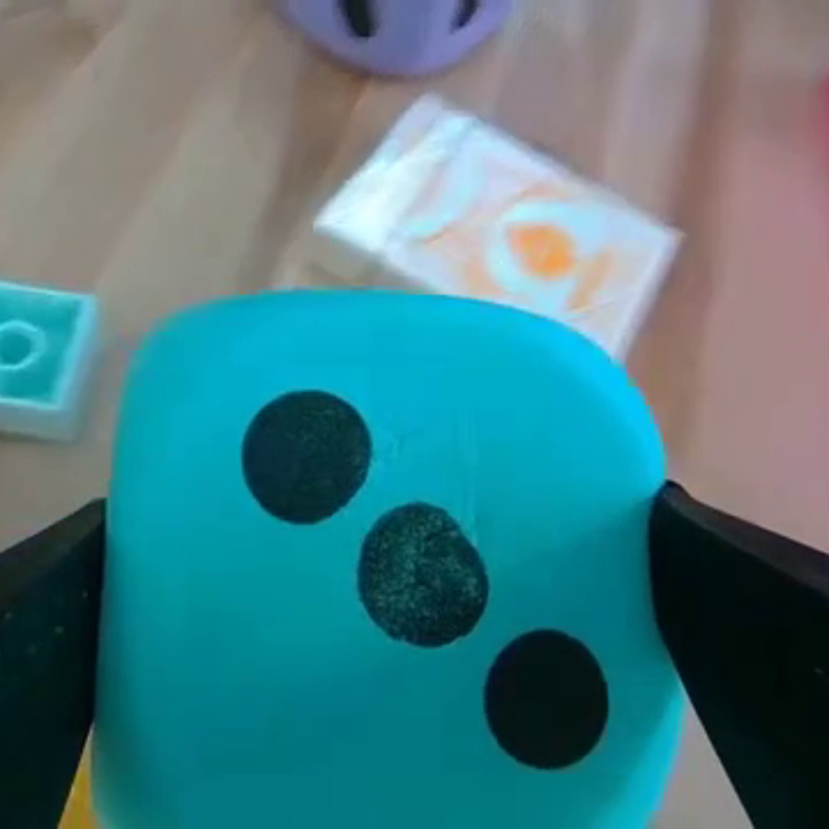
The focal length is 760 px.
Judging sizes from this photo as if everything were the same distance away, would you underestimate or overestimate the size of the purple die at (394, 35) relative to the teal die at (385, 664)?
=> underestimate
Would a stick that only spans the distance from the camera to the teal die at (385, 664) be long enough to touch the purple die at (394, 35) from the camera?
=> no
